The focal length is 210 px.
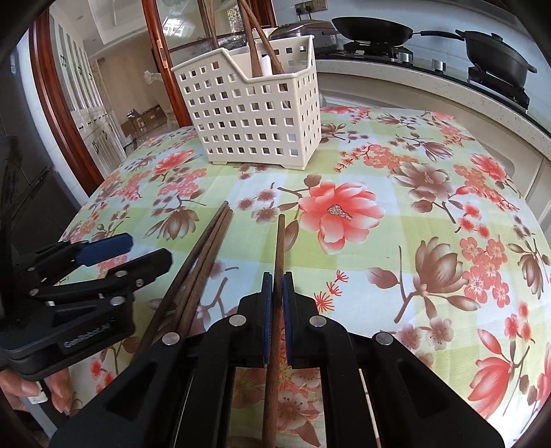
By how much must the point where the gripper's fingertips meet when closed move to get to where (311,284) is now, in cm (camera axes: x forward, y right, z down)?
(1.1, 2.2, 0.2)

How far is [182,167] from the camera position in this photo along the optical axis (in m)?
0.30

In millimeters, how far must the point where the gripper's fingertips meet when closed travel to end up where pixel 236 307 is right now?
35

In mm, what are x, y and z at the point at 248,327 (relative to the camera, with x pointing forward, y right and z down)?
(75, -11, 38)

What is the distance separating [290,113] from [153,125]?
525.1 centimetres

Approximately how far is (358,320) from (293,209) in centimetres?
11.2

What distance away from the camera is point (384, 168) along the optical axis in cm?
21.4

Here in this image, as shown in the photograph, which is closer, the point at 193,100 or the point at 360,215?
the point at 360,215

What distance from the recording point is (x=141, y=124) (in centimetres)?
408.1

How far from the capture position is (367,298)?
12.4cm

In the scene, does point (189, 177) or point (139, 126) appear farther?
point (139, 126)

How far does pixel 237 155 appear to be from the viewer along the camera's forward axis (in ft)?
0.82

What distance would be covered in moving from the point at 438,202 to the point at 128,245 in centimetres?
30.2

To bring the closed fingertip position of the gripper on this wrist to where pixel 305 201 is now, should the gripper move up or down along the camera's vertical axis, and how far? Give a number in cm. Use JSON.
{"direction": "up", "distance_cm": 6.1}

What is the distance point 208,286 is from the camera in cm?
15.1

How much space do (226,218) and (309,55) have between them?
0.628ft

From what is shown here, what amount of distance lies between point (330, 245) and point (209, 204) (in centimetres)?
13.3

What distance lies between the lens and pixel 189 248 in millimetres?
181

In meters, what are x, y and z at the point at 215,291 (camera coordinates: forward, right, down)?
(0.148, -0.045, 0.047)

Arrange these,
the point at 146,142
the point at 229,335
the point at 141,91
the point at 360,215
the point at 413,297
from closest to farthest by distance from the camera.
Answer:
1. the point at 229,335
2. the point at 413,297
3. the point at 360,215
4. the point at 146,142
5. the point at 141,91

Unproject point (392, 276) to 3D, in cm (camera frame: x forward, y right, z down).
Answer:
(13.1, 8.1, 3.4)

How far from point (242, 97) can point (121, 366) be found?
27.0 centimetres

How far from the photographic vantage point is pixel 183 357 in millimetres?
60

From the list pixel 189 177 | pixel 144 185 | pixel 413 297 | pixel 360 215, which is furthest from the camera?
pixel 144 185

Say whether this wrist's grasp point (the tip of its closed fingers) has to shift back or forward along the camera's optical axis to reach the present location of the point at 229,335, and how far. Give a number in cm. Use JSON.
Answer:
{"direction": "back", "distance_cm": 6.1}

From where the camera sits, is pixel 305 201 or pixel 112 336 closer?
pixel 112 336

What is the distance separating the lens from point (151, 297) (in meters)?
0.15
